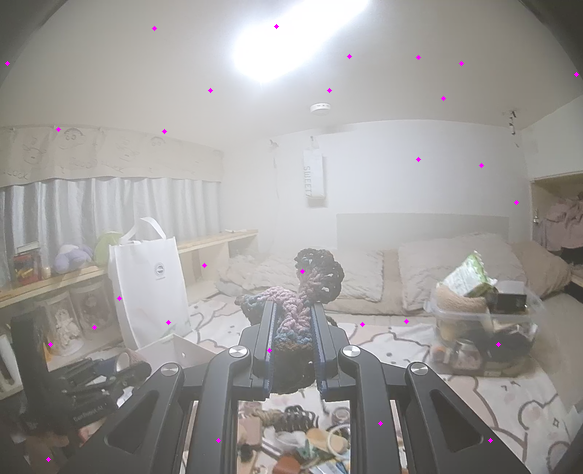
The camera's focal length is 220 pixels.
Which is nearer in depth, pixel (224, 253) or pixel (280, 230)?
pixel (224, 253)

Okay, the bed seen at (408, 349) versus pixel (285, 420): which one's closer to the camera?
pixel (285, 420)

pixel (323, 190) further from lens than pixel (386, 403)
Yes

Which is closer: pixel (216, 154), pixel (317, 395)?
pixel (317, 395)

